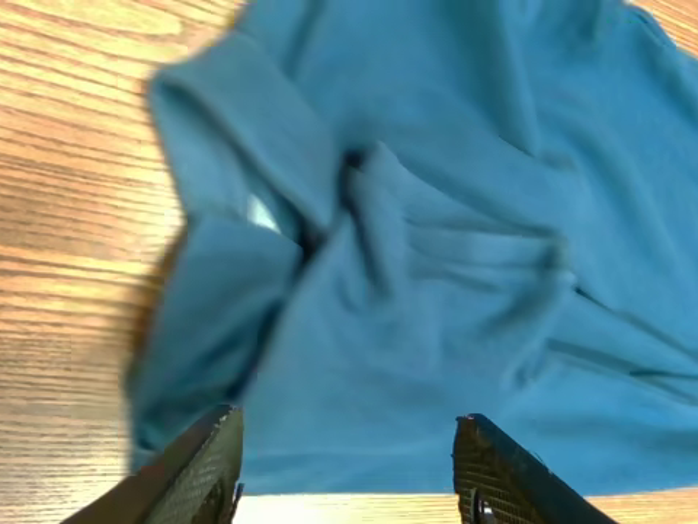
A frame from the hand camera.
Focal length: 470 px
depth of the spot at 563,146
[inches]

About 12.6 inches.

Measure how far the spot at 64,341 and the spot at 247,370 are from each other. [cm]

Just about 8.7 centimetres.

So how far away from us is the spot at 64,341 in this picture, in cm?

The depth is 22.1 centimetres.

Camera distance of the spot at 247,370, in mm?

Maybe 246 millimetres.

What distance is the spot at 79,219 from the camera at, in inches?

That's 8.7 inches.

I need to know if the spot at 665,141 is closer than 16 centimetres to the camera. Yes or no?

No

